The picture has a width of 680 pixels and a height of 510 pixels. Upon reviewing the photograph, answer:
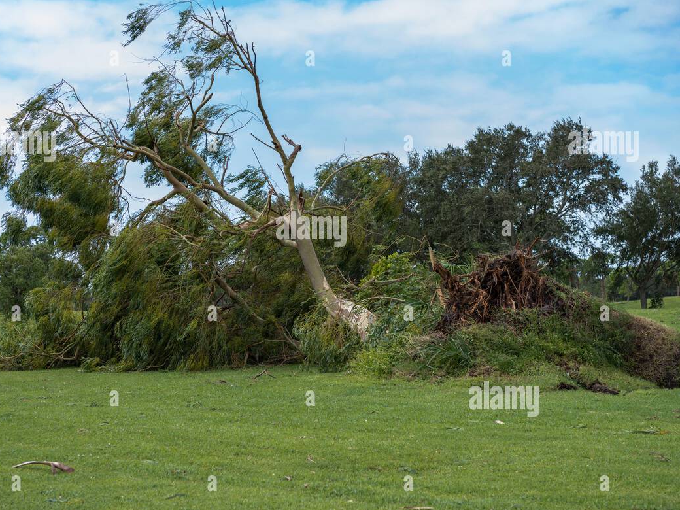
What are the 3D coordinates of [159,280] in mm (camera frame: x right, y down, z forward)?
(-4393, 630, 17917)

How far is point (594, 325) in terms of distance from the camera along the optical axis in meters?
14.9

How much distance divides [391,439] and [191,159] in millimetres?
14616

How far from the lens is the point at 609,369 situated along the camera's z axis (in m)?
14.0

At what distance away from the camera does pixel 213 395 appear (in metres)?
12.9

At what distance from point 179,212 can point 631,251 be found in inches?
1428

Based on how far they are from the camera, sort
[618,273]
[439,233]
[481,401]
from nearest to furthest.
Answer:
[481,401] < [439,233] < [618,273]

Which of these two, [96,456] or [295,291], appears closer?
[96,456]

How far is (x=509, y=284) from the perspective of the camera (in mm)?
15426

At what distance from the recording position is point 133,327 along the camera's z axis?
17560 mm

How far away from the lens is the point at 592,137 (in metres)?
43.5

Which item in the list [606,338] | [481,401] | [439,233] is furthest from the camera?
[439,233]

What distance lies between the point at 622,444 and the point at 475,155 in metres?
35.5

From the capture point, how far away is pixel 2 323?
19.9 metres

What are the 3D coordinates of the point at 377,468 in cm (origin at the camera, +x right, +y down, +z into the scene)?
(37, 210, 730)

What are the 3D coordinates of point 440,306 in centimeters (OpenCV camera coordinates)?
(213, 111, 1587)

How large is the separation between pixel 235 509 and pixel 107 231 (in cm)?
1495

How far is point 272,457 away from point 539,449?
114 inches

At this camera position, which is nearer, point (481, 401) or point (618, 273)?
point (481, 401)

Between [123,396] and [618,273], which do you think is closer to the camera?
[123,396]

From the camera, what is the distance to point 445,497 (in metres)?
6.23

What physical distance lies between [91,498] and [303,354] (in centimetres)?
1265

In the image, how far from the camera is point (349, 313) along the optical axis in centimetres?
1759
